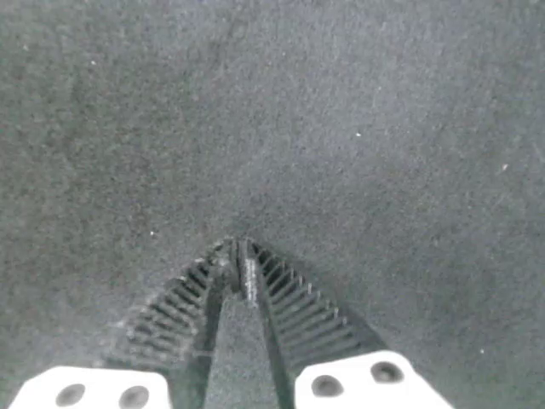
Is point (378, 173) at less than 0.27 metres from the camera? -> yes
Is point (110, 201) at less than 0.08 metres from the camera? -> no
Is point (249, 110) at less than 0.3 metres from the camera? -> yes
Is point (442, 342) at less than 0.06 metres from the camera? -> no
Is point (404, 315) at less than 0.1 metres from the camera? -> no
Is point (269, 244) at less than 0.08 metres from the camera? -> no
